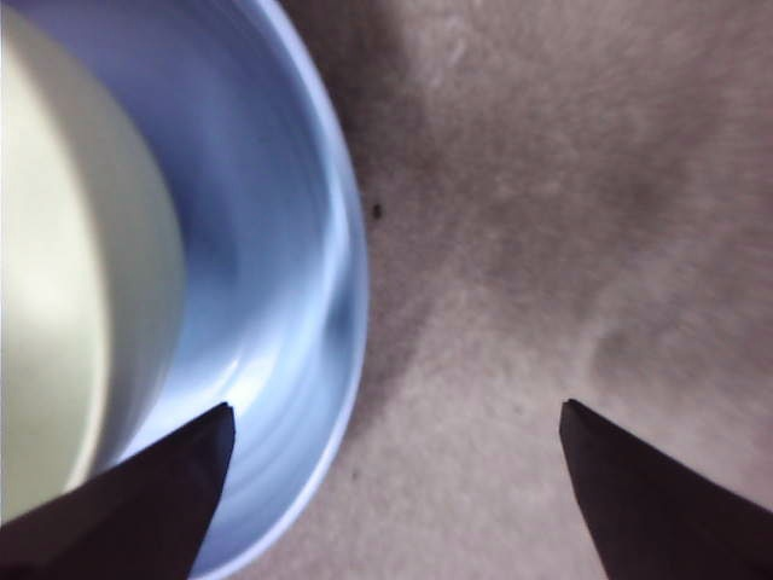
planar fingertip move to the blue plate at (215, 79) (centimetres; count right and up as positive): (-5.0, +7.1)
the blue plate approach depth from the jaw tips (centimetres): 5.4
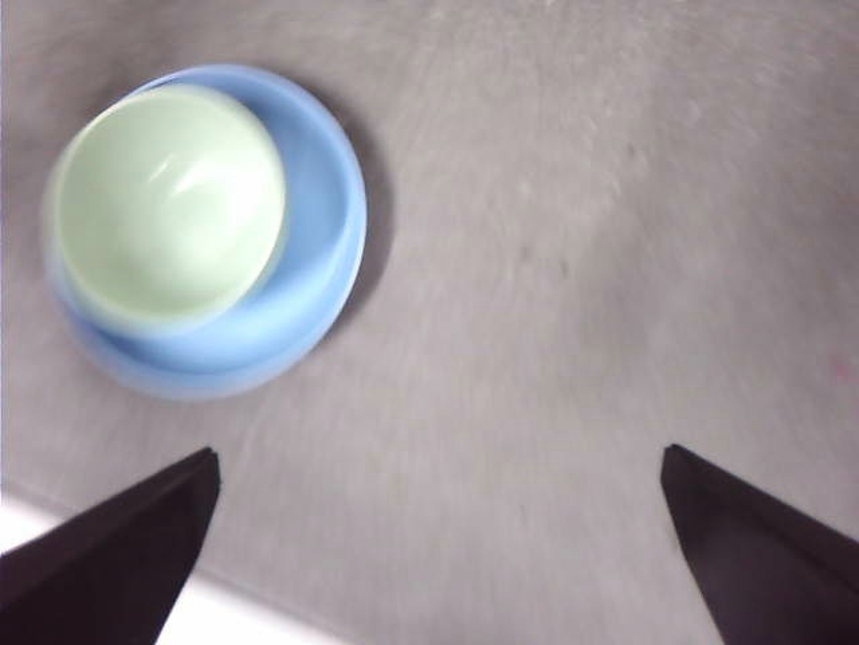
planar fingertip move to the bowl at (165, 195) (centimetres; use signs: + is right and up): (-16.6, +1.0)
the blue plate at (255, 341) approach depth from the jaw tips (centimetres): 22.8
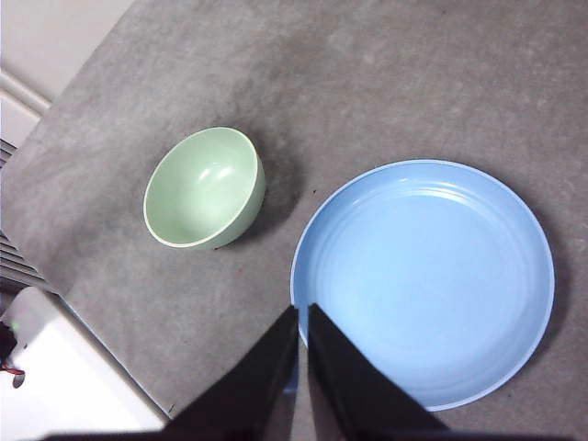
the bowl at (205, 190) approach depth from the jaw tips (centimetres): 34.7
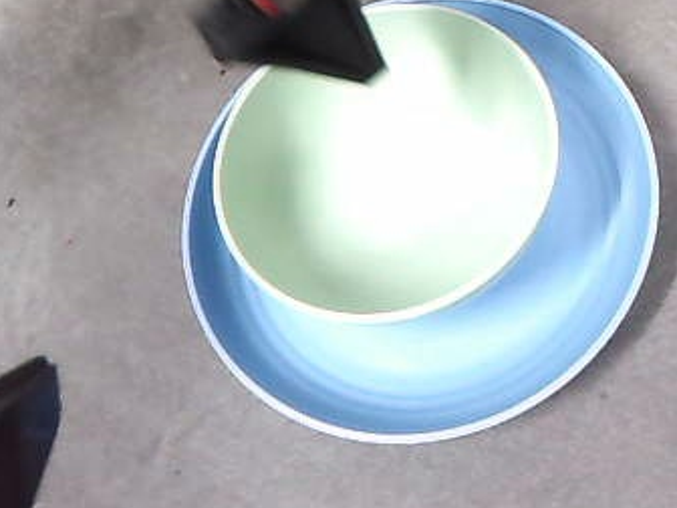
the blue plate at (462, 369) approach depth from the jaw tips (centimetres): 20.0
